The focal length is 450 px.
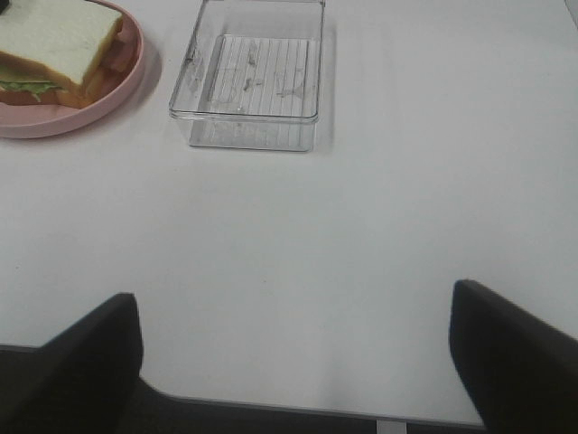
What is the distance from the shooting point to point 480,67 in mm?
484

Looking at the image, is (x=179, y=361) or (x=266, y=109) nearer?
(x=179, y=361)

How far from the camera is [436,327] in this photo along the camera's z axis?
32.6 centimetres

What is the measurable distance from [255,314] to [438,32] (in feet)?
1.26

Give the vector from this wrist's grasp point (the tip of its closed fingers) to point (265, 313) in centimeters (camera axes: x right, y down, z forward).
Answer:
(-1.8, 5.2, 21.3)

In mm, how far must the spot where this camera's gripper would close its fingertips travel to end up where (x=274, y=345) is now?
212

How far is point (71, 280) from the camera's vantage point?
0.35 metres

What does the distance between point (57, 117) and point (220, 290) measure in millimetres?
249

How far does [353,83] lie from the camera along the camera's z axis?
473 millimetres

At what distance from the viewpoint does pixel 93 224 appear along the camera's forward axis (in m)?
0.38

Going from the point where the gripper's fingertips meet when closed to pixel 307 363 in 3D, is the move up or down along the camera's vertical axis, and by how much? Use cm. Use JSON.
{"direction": "down", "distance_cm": 8.2}

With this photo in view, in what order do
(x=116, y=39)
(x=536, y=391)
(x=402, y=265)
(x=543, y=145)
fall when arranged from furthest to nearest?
1. (x=116, y=39)
2. (x=543, y=145)
3. (x=402, y=265)
4. (x=536, y=391)

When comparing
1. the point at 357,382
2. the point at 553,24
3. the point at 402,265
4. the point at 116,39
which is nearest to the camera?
the point at 357,382

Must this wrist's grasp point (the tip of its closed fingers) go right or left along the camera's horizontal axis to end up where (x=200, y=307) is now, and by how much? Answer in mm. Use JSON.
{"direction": "left", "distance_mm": 66}

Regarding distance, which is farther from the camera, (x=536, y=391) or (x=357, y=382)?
(x=357, y=382)

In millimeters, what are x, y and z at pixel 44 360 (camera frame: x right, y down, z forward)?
(-45, 30, 85)

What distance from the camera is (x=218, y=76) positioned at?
481 mm

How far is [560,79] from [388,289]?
12.24 inches

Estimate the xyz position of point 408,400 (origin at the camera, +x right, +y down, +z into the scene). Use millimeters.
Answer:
(79, 132, 299)

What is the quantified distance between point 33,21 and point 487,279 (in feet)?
1.61

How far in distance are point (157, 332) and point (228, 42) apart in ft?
1.09

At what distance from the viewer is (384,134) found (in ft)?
1.42

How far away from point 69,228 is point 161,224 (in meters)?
0.07

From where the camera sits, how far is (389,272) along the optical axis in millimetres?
351

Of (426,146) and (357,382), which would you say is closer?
(357,382)

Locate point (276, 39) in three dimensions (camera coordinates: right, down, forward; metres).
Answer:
(-0.014, -0.182, 0.514)

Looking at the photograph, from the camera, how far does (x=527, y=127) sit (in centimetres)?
43.5
